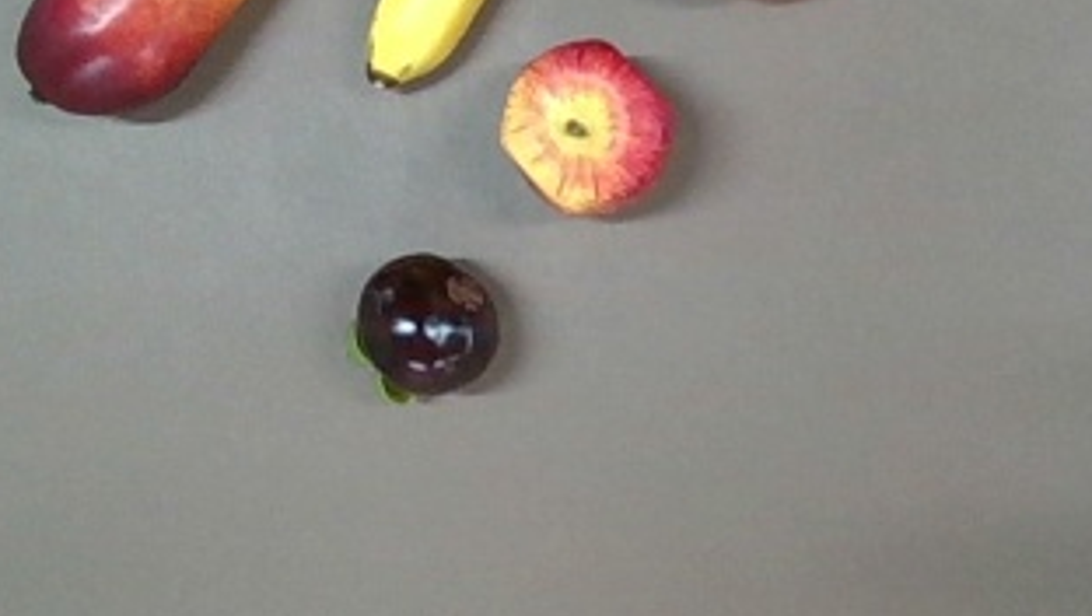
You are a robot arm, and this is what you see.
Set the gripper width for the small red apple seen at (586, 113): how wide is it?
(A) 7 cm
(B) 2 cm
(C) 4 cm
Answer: (A) 7 cm
